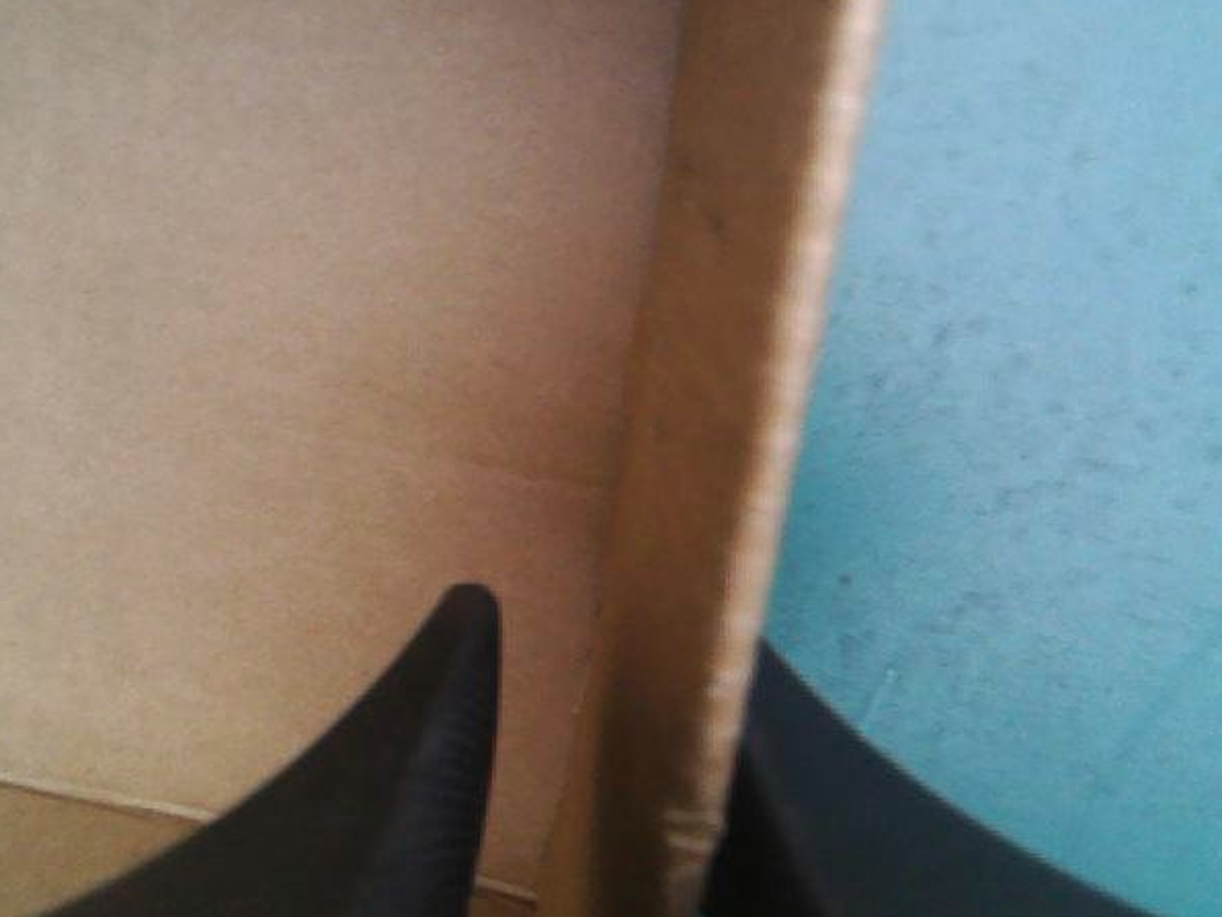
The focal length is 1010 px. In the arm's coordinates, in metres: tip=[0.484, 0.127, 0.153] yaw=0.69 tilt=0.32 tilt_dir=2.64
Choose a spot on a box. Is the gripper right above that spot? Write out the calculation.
Box: at (357, 280)
Going straight down, the gripper lands at: (616, 543)
Error right in the image ~ -0.049 m
Error up in the image ~ 0.047 m
Image right, in the arm's axes = (cos(yaw), sin(yaw)) = (cos(0.69), sin(0.69)) = (0.771, 0.637)
Image up, in the arm's axes = (-sin(yaw), cos(yaw)) = (-0.637, 0.771)
Move = error right * image right + error up * image up = -0.049 * (0.771, 0.637) + 0.047 * (-0.637, 0.771) = (-0.068, 0.005) m
Target = tip + move = (0.484, 0.127) + (-0.068, 0.005) = (0.416, 0.132) m
Distance to move = sqrt((-0.068)**2 + 0.005**2) = 0.068 m
Lined up (within 0.02 m)? 0.068 >= 0.02, so no
